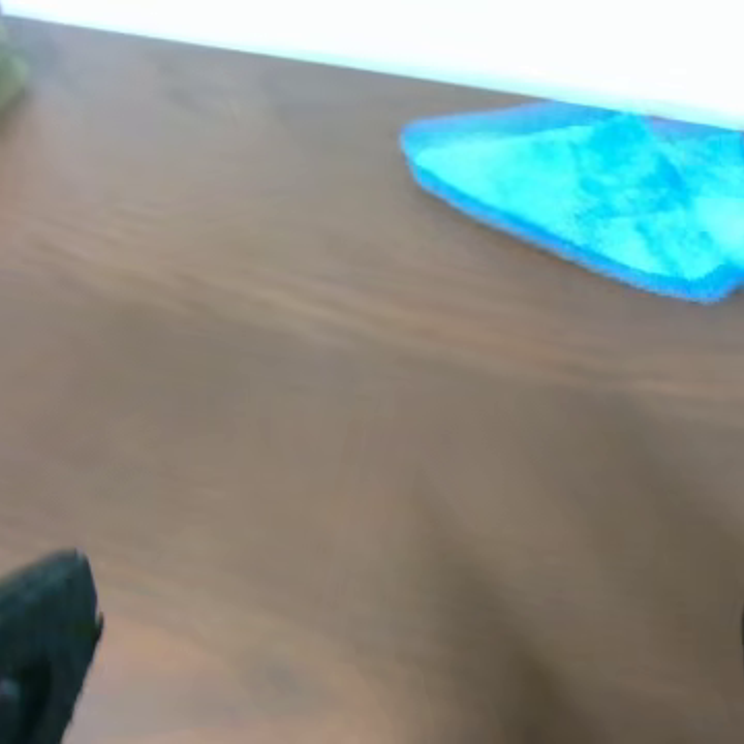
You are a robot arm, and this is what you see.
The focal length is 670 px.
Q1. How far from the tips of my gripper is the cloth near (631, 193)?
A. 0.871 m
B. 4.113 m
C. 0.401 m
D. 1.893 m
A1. C.

